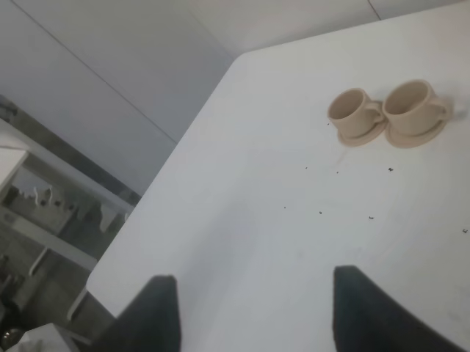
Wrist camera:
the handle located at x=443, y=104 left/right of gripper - right
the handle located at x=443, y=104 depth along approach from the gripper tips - 37 centimetres
